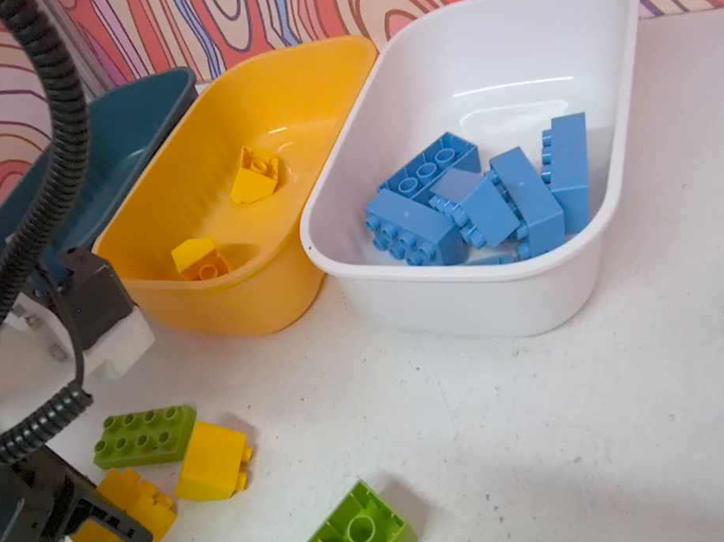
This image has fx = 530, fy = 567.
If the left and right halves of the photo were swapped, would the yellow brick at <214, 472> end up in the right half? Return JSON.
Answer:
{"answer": "yes"}
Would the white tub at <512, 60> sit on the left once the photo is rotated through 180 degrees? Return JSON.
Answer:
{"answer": "yes"}
